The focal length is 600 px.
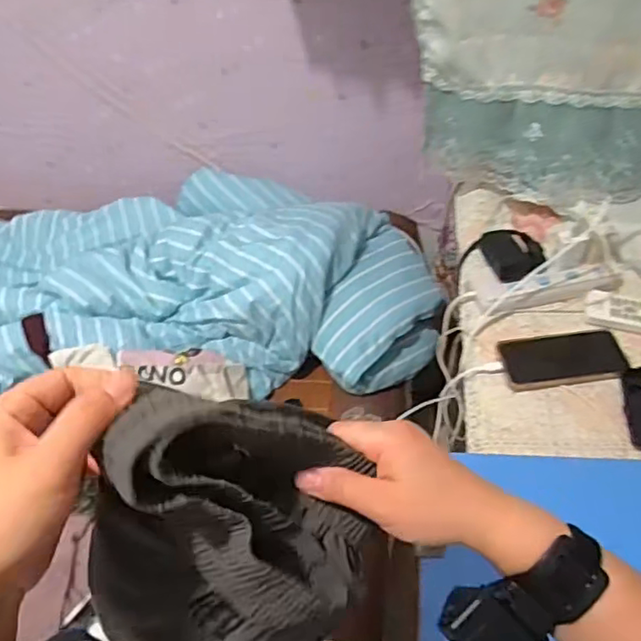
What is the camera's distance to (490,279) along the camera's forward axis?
0.83 meters

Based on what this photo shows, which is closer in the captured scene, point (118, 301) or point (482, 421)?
point (482, 421)

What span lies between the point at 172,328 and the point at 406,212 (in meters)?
0.64

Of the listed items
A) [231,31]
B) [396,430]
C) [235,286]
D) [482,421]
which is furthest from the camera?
[231,31]

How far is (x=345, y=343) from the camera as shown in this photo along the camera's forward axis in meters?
1.10

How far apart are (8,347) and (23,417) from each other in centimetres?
88.9

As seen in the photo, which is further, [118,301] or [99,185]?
[99,185]

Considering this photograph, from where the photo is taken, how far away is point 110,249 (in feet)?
4.19

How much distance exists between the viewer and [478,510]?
0.33 meters

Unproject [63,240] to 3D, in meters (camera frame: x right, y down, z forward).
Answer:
(-0.540, -0.166, 1.353)

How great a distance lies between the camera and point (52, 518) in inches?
10.40

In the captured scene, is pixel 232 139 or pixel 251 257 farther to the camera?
pixel 232 139

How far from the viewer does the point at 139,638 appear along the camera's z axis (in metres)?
0.36

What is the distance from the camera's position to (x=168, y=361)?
1.09 m

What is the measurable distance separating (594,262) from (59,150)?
1198 millimetres

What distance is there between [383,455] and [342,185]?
1.18m

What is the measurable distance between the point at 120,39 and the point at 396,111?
0.55 meters

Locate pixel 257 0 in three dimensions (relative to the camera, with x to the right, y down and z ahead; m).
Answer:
(-0.109, -0.582, 1.169)

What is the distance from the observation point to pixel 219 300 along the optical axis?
1114mm

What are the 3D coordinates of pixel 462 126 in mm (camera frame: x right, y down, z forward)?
(216, -289, 910)

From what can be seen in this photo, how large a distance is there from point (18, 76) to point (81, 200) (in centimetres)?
27.4

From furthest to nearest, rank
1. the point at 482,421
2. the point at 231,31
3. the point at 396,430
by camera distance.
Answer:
the point at 231,31 > the point at 482,421 > the point at 396,430

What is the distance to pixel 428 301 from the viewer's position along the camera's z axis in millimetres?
1141
